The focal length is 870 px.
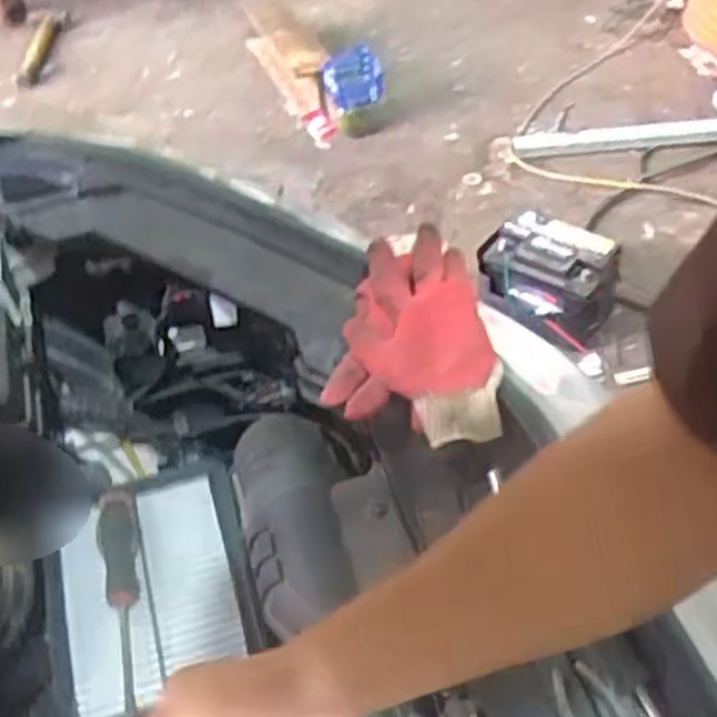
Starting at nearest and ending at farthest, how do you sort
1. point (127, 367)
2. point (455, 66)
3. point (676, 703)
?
point (676, 703) → point (127, 367) → point (455, 66)

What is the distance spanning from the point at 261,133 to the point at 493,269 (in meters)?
1.06

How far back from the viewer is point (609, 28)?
8.828 feet

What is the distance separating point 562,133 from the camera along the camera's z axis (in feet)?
7.85

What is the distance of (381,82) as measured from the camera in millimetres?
2514

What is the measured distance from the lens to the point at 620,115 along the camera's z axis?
96.27 inches

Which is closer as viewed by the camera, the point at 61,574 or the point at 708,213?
the point at 61,574

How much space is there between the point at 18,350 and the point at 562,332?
50.22 inches

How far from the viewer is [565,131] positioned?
2.43m

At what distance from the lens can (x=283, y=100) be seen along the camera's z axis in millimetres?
2620

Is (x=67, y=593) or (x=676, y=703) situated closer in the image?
(x=676, y=703)

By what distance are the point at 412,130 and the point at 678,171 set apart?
2.375ft

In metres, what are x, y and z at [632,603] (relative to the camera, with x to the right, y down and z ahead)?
(0.126, 0.112, 0.385)

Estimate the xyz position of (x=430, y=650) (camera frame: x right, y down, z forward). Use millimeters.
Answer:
(36, 147, 427)

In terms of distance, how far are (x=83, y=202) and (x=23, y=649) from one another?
399 millimetres

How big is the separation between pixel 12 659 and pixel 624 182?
1920 millimetres

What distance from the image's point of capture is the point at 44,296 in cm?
111.8

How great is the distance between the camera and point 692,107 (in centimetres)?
244.7

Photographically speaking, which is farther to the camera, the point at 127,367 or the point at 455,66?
the point at 455,66

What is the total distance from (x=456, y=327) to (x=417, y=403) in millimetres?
79

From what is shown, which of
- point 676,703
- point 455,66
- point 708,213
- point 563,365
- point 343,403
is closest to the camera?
point 676,703

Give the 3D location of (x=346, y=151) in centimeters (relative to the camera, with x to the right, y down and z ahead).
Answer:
(-2.4, -55.7, 244.9)

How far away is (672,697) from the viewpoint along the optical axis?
51.1 centimetres
